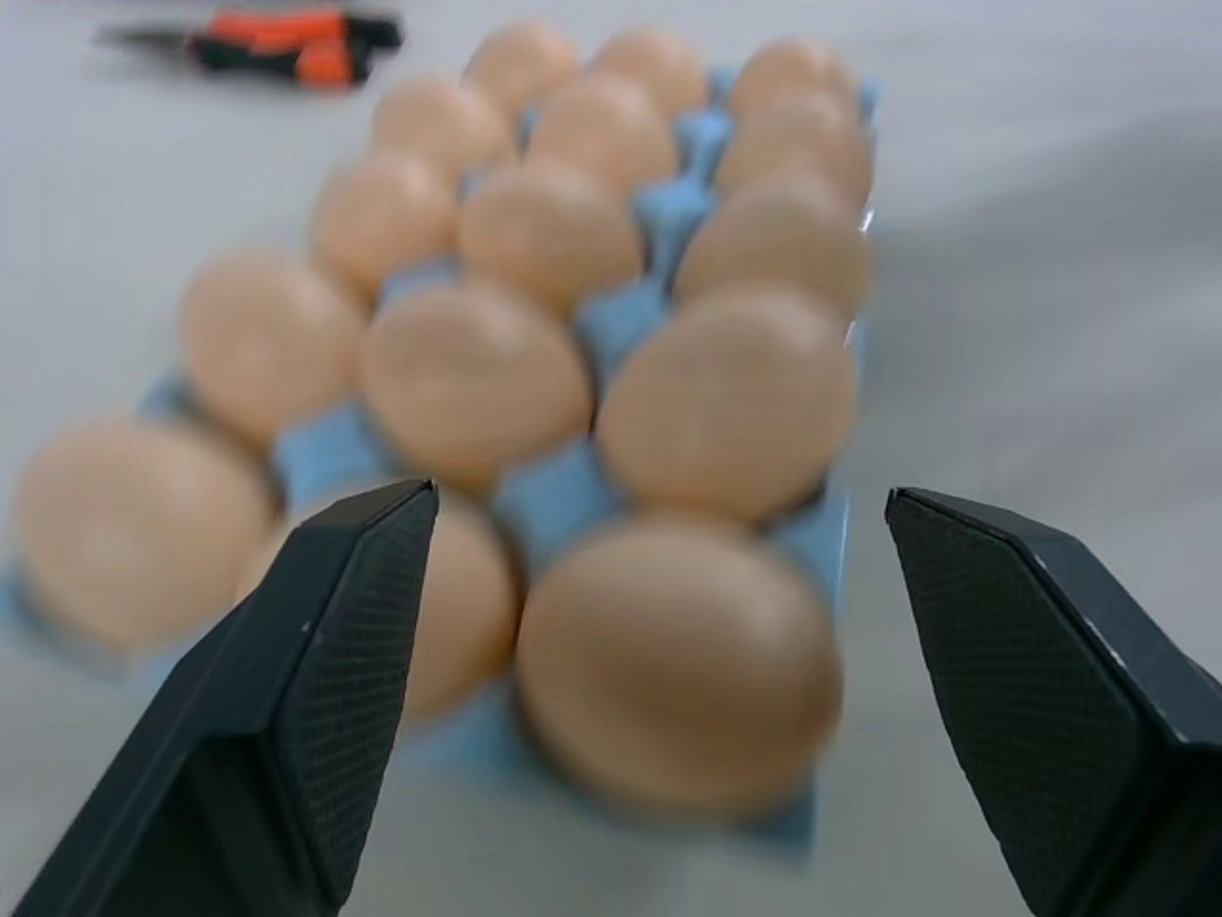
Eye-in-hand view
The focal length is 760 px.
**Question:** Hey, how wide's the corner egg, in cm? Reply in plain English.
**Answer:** Approximately 4.2 cm.

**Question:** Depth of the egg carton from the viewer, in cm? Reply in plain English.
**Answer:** I'd estimate 12.8 cm.

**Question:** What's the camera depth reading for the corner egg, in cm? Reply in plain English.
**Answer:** The corner egg sits about 9.3 cm away.

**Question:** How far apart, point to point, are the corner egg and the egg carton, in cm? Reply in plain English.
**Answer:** Estimated: 4.2 cm.

